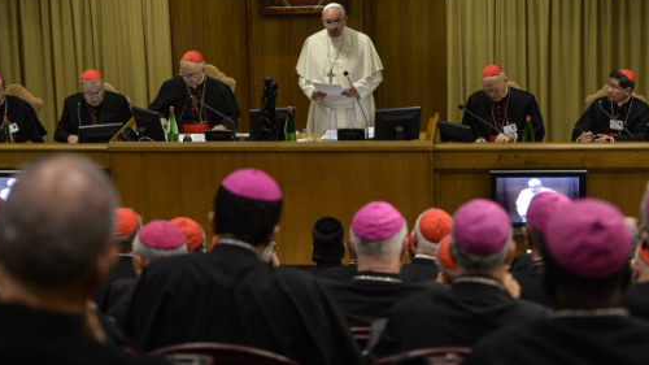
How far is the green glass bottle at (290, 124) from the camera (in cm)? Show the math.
Edge pixels: (290, 106), (290, 141)
Actual size ~ 24.7 cm
Apparent size = 141 - 106 = 35 px
Focal length ~ 1970 px
Depth = focal length * actual size / apparent size = 1970 * 24.7 / 35 = 1390.3 cm
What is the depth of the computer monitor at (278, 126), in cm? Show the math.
Edge pixels: (248, 118), (286, 118)
Actual size ~ 25.9 cm
Apparent size = 286 - 248 = 38 px
Depth = focal length * actual size / apparent size = 1970 * 25.9 / 38 = 1342.7 cm
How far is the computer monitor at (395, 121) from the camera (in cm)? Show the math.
Edge pixels: (374, 123), (420, 123)
Actual size ~ 30.1 cm
Apparent size = 420 - 374 = 46 px
Depth = focal length * actual size / apparent size = 1970 * 30.1 / 46 = 1289.1 cm
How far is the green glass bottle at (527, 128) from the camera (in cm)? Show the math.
Edge pixels: (528, 115), (528, 142)
Actual size ~ 20.6 cm
Apparent size = 142 - 115 = 27 px
Depth = focal length * actual size / apparent size = 1970 * 20.6 / 27 = 1503.0 cm
